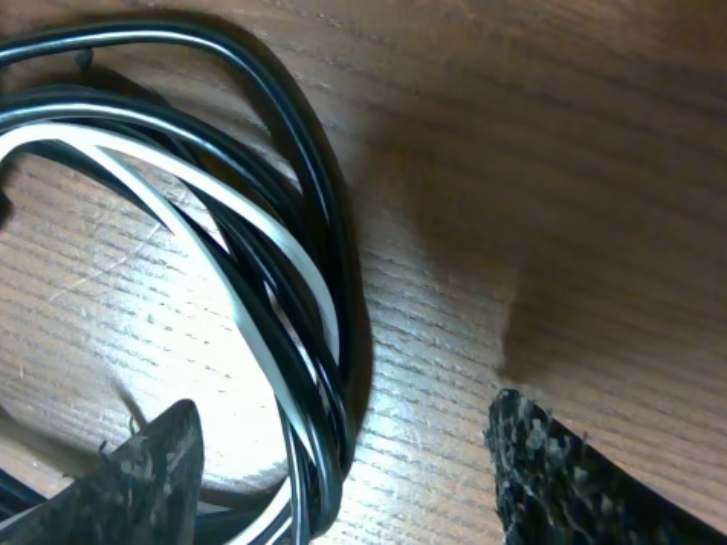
### The point at [118, 435] is further than the point at [234, 264] by how much? Measure in centimetres. Leave out the unit.
2.6

### Tell me how far into the scene the point at [138, 203] sits, measured from the camera. Measure in centimetres. Leave out the unit.
10.2

### Tell me the distance from the camera to the point at [391, 365]. Measure in centimetres. Leave out the unit.
11.0

### Say how far the point at [579, 460] is from the point at [118, 435]. Measure in centimetres. Leave out the unit.
11.0

